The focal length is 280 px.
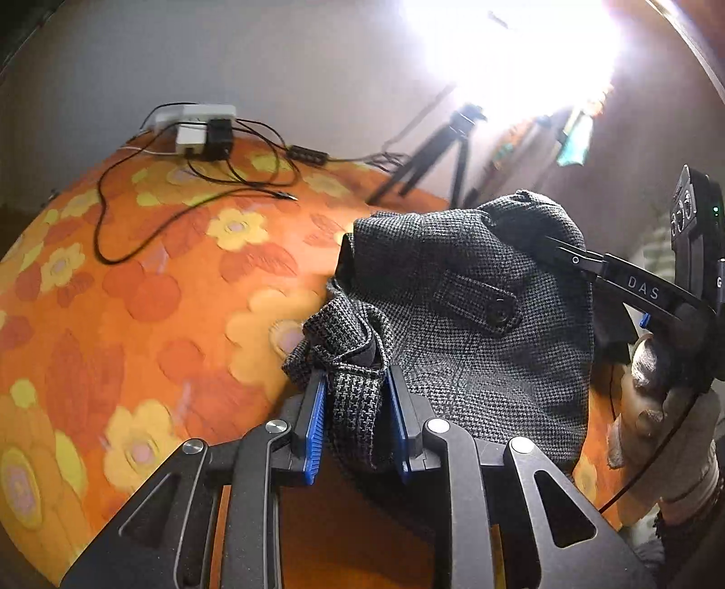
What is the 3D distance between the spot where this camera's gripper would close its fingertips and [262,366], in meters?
0.083

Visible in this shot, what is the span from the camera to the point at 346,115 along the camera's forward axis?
394mm

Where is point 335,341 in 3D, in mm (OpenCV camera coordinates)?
(-9, 18, 126)

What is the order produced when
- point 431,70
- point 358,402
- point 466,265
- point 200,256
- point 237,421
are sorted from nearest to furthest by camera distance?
point 358,402
point 237,421
point 466,265
point 200,256
point 431,70

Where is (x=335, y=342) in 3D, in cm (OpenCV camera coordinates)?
(-0.9, 1.9, 12.5)

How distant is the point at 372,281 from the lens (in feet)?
0.667

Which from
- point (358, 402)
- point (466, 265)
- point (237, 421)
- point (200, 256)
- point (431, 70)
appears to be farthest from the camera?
point (431, 70)

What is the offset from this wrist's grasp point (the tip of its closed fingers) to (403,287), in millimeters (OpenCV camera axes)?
(34, -44, 65)

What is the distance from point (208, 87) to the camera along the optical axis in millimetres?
324

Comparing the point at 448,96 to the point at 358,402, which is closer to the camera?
the point at 358,402

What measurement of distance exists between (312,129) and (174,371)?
43.3cm

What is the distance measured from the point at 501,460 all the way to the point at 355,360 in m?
0.076

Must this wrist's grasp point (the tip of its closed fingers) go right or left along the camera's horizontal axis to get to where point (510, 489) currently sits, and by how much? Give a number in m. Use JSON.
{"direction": "right", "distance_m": 0.040}

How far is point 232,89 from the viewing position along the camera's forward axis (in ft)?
1.102

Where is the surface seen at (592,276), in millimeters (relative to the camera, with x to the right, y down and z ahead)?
(144, -15, 122)

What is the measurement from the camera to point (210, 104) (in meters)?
0.315

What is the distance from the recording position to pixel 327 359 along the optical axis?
0.121m

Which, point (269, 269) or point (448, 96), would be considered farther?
point (448, 96)

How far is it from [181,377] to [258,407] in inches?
2.22

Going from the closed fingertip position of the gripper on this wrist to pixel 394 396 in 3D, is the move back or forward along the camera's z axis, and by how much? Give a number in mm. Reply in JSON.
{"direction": "back", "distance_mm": 35}

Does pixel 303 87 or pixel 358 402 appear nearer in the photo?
pixel 358 402

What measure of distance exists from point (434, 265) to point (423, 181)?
374 mm

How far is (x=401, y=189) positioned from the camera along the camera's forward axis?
437 mm

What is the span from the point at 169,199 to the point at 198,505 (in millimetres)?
319

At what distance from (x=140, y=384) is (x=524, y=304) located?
26.0 cm

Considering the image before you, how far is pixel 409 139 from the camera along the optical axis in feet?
1.411

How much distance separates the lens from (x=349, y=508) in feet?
0.427
